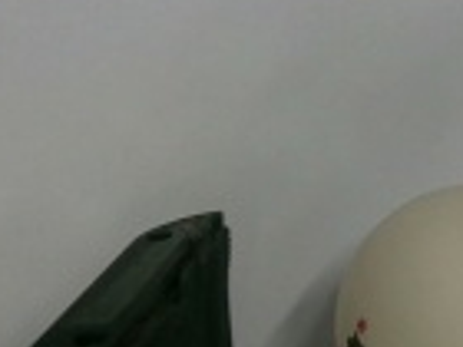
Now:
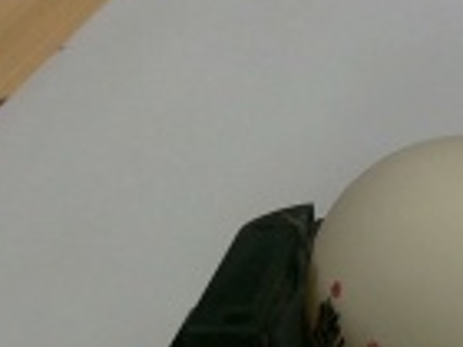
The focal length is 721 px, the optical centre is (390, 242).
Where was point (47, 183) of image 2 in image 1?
out of view
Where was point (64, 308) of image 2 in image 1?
out of view
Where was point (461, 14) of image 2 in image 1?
out of view
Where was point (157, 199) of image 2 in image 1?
out of view
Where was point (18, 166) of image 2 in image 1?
out of view
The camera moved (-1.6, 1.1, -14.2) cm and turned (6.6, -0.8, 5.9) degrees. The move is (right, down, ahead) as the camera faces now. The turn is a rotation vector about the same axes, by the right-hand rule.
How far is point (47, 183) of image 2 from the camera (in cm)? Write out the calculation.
In image 1: out of view, so can't triangulate
Depth ≈ 29.6 cm
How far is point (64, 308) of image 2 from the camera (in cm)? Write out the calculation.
In image 1: out of view, so can't triangulate
Depth ≈ 26.6 cm
